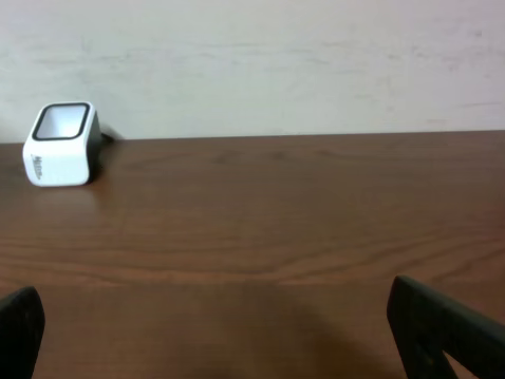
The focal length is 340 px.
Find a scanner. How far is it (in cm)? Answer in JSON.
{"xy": [63, 144], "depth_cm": 45.4}
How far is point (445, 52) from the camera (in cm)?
52.8
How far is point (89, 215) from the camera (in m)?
0.425
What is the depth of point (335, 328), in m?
0.277
